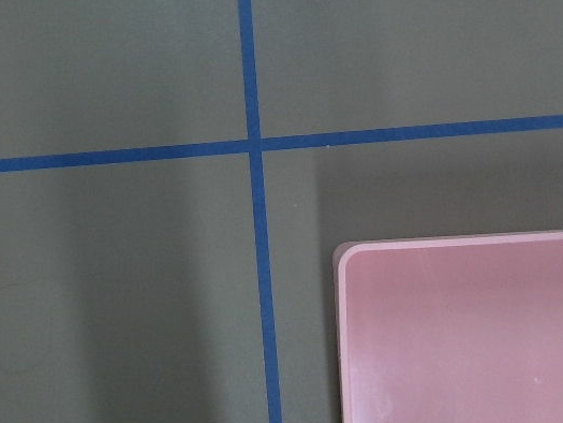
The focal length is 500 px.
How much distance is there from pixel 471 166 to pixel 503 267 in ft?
0.267

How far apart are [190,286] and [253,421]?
117 mm

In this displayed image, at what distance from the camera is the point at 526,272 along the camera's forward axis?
0.388 meters

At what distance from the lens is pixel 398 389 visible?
38.8 cm

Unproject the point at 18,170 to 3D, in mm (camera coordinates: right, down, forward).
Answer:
(-204, -32, 379)

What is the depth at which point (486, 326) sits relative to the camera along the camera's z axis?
388 millimetres

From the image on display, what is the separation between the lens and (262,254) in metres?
0.386

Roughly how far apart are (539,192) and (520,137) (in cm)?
4.5

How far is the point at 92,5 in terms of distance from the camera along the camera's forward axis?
0.376 m

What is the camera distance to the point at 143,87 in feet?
1.245

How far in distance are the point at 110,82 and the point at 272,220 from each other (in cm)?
16.5

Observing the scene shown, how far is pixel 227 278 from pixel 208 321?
37mm

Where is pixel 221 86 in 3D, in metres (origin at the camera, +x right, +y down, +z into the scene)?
(-0.046, -0.097, 0.381)

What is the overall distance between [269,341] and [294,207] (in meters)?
0.106

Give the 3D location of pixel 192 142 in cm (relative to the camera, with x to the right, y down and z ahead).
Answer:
(-6.9, -5.4, 38.2)

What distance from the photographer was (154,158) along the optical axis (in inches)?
15.03

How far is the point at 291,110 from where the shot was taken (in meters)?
0.383

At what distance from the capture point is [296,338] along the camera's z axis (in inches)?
15.30
